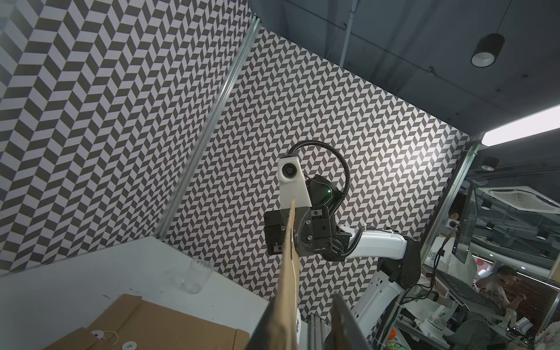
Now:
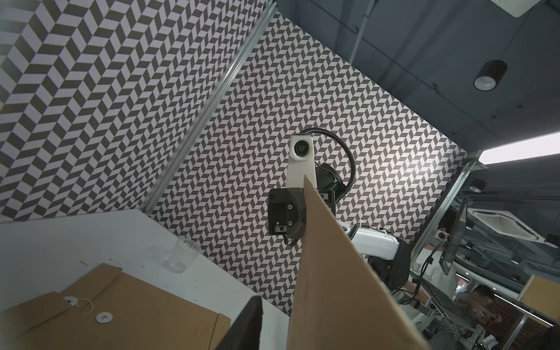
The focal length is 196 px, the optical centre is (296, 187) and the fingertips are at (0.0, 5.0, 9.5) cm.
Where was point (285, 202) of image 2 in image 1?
[279, 224]
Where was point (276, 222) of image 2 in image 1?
[275, 242]
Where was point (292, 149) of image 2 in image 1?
[280, 172]
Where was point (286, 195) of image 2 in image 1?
[279, 217]
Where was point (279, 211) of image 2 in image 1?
[275, 232]
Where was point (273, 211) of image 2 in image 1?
[269, 233]
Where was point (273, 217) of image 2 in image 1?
[270, 238]
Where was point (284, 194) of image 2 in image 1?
[277, 216]
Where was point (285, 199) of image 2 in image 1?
[278, 221]
